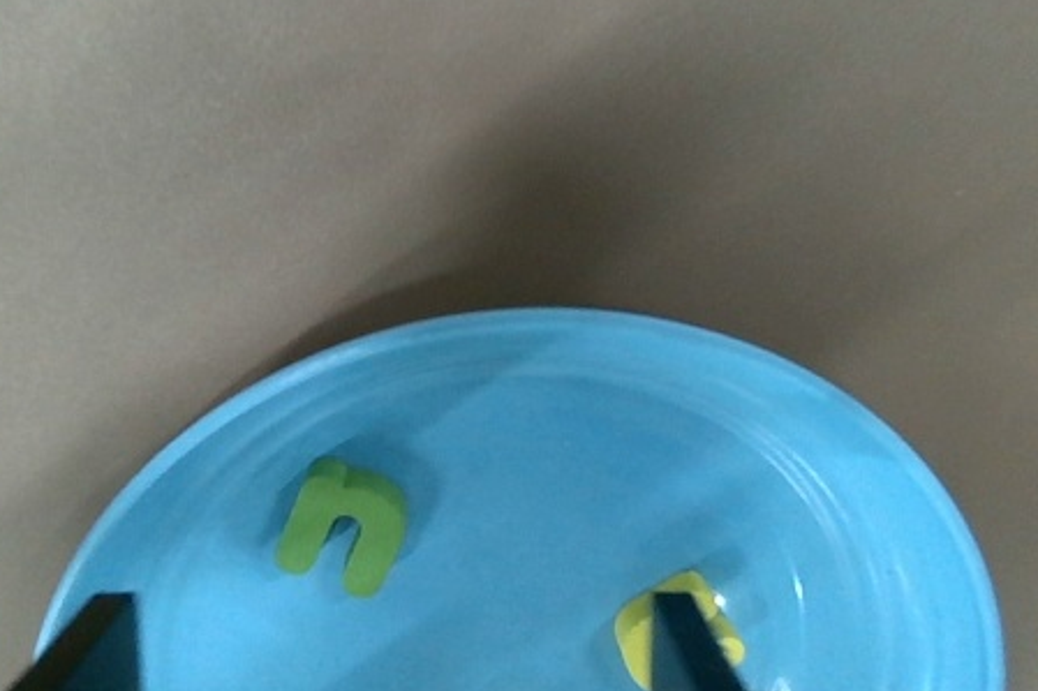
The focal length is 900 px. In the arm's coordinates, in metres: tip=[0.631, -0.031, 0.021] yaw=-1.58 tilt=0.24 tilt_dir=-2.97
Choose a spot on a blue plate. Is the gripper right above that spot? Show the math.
Blue plate: at (581, 456)
Going straight down, the gripper lands at: (398, 567)
Error right in the picture ≈ 0.038 m
Error up in the picture ≈ 0.019 m
Picture right, in the arm's axes = (cos(yaw), sin(yaw)) = (cos(-1.58), sin(-1.58)) = (-0.009, -1.000)
Picture up, in the arm's axes = (-sin(yaw), cos(yaw)) = (1.000, -0.009)
Move = error right × picture right + error up × picture up = 0.038 × (-0.009, -1.000) + 0.019 × (1.000, -0.009) = (0.019, -0.038) m
New position = tip + move = (0.631, -0.031) + (0.019, -0.038) = (0.650, -0.069) m
Length of the move = √(0.019² + (-0.038)²) = 0.042 m
Lined up (within 0.02 m)? 0.042 ≥ 0.02, so no
